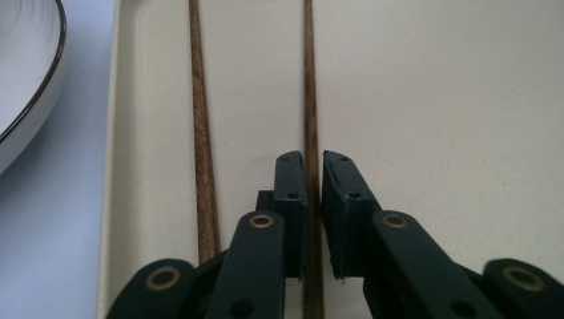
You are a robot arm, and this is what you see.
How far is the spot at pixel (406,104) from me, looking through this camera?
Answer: It's about 13.8 centimeters away.
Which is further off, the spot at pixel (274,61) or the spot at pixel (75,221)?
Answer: The spot at pixel (274,61) is further away.
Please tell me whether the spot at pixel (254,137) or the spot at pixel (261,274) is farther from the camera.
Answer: The spot at pixel (254,137) is the more distant one.
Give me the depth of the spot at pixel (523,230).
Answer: I'd say 10.8 centimeters.
